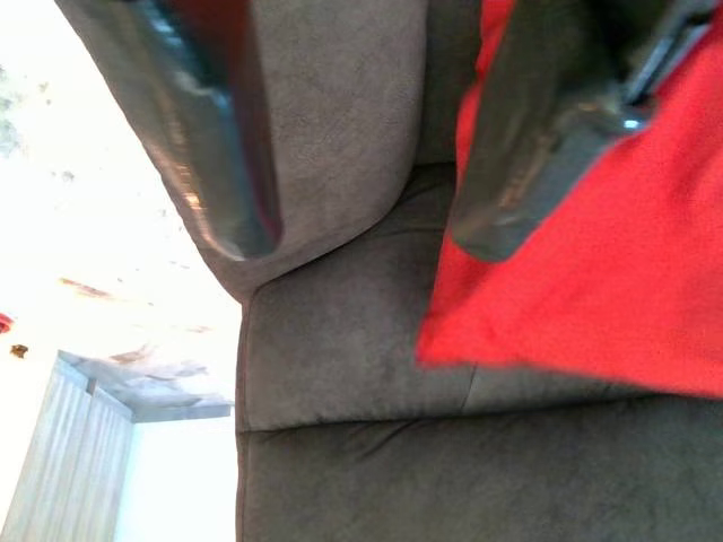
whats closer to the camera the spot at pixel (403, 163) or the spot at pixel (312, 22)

The spot at pixel (312, 22)

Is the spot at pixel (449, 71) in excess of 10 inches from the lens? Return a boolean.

True

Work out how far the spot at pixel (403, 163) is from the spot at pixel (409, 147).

0.8 inches

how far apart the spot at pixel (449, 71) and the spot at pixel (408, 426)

15.5 inches

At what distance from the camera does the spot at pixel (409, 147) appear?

19.8 inches

